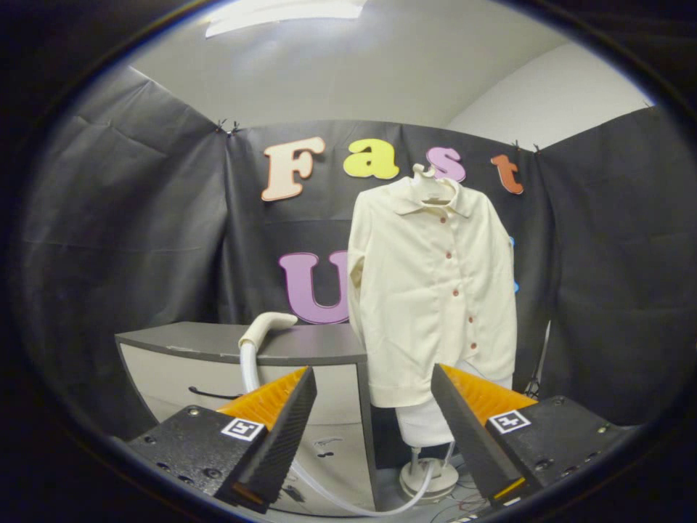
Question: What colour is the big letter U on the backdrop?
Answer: The letter U is purple.

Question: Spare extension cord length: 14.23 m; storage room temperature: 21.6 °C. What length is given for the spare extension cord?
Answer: 14.23 m

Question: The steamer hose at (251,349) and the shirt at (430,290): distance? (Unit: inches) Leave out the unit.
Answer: 16.7

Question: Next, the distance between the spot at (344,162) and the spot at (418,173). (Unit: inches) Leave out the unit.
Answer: 18.3

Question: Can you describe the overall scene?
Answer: A buttoned garment hangs on a hanger in front of a dark curtain decorated with large letters. A cabinet with a handheld steamer head on top stands to the left, and a hose runs down to the floor. Two gripper fingers reach in from the bottom of the view.

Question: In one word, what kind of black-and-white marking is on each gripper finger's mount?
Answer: Marker

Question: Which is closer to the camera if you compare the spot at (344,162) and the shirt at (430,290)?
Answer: shirt at (430,290)

